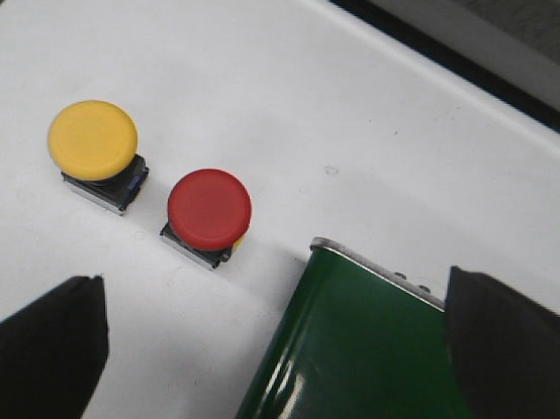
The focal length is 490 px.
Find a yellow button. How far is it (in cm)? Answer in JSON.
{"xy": [91, 134], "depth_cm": 22.1}
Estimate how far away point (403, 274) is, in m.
0.308
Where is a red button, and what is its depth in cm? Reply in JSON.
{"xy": [208, 204], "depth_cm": 22.3}
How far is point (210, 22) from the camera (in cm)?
33.3
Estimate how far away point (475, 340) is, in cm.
9.4
